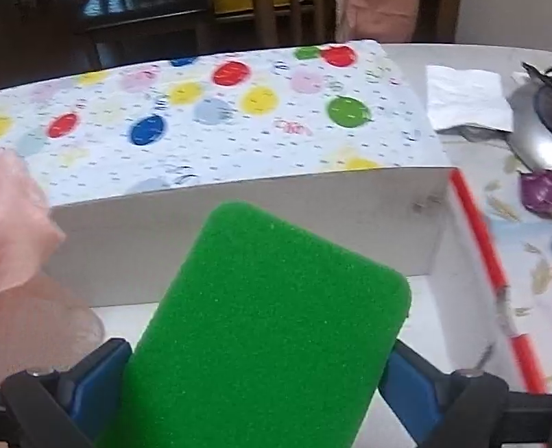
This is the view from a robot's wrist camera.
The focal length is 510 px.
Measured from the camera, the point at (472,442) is 7.4cm away.
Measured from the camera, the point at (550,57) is 55.0cm away.
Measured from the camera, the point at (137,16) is 139.6cm away.
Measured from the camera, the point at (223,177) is 43.7cm away.
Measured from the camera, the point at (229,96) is 51.3cm away.
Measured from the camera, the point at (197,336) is 13.3cm away.
